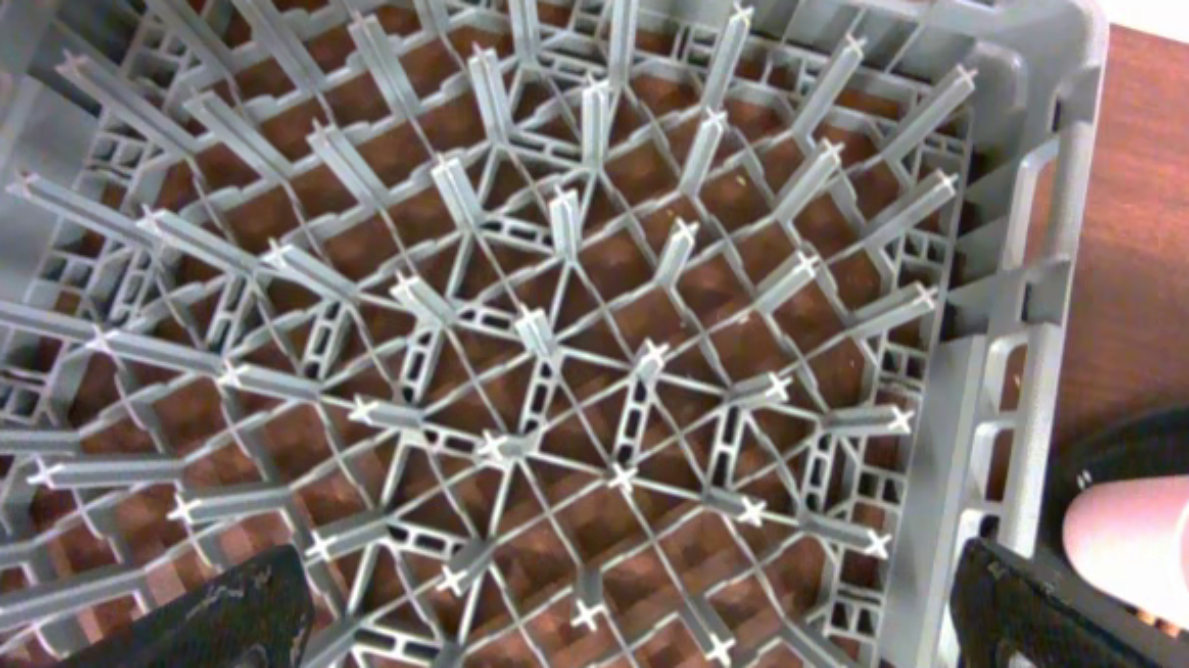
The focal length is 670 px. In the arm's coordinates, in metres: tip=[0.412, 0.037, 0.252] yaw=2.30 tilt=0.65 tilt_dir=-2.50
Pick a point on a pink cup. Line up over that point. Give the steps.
Pink cup: at (1173, 540)
Spot straight below the gripper: (603, 500)
Offset right in the image ≈ 0.242 m
Offset up in the image ≈ -0.013 m
Image right, in the arm's axes = (cos(yaw), sin(yaw)) = (cos(2.30), sin(2.30)) = (-0.666, 0.746)
Image up, in the arm's axes = (-sin(yaw), cos(yaw)) = (-0.746, -0.666)
Move = offset right * image right + offset up * image up = 0.242 * (-0.666, 0.746) + (-0.013) * (-0.746, -0.666) = (-0.151, 0.189) m
New position = tip + move = (0.412, 0.037) + (-0.151, 0.189) = (0.261, 0.226) m
Length of the move = sqrt((-0.151)^2 + 0.189^2) = 0.242 m
Lined up before the move (within 0.02 m)? 0.242 >= 0.02, so no
